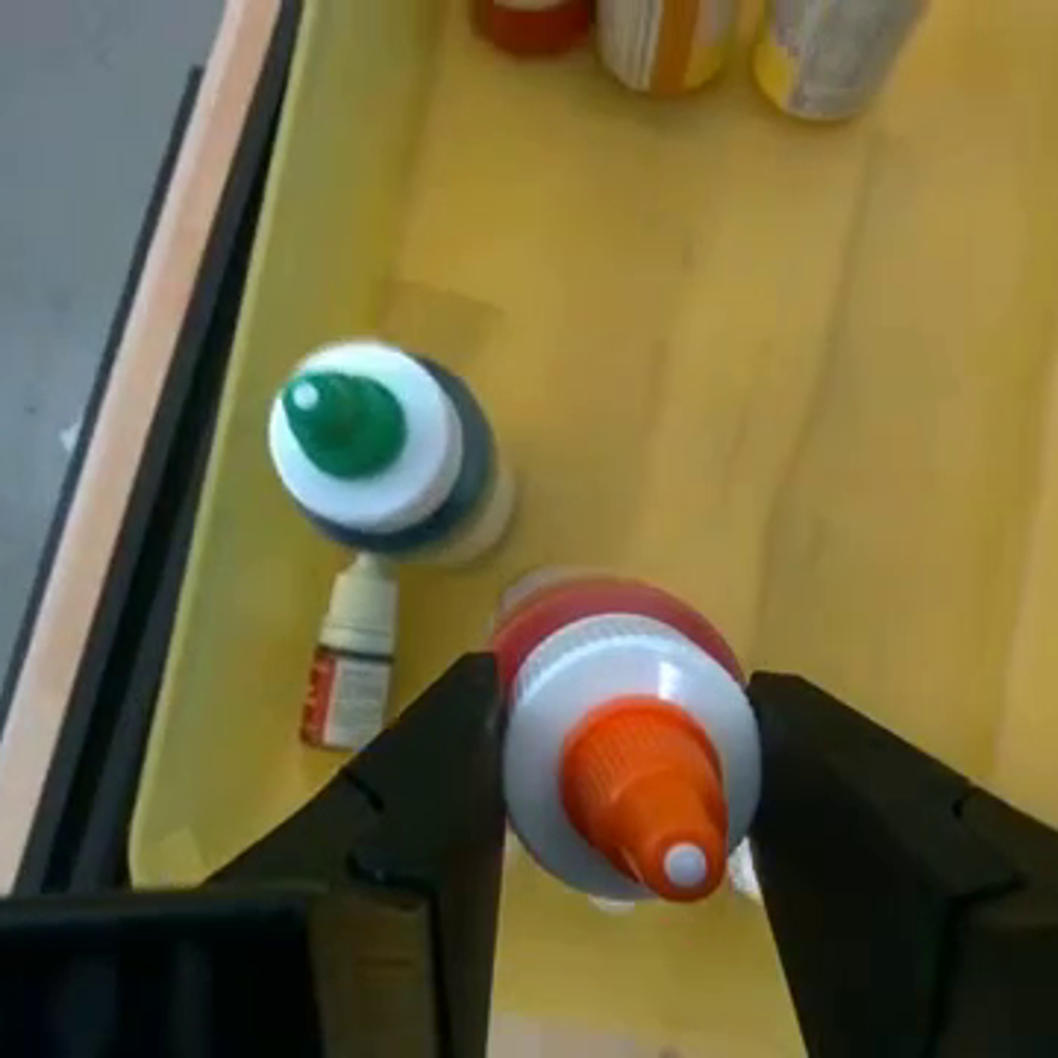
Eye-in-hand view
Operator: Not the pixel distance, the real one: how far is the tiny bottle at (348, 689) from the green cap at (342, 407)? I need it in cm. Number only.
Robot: 10.1
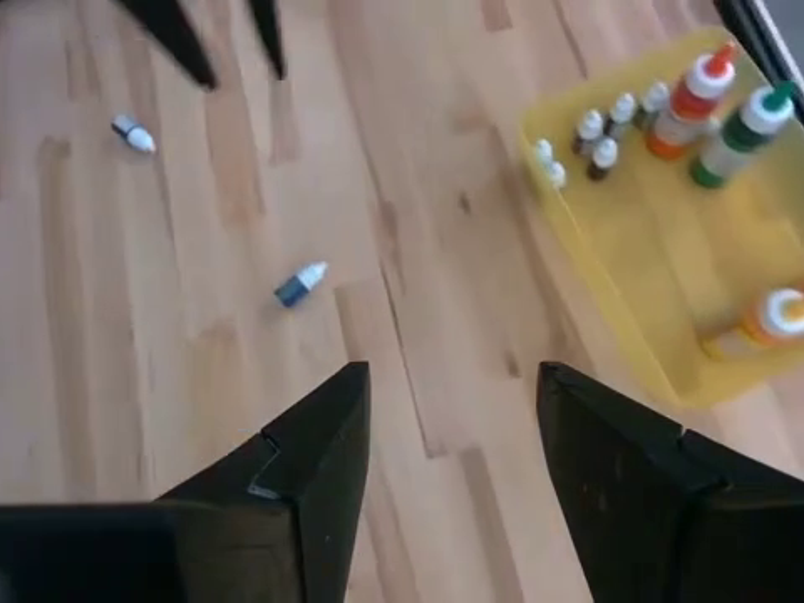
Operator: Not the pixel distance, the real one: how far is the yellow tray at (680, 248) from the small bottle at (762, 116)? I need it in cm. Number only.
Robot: 11.5
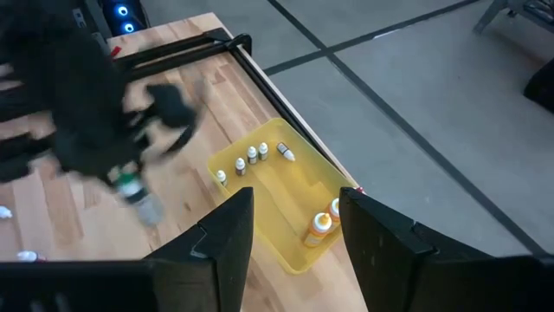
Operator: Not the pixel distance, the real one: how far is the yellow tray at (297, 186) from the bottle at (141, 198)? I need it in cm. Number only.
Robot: 30.6
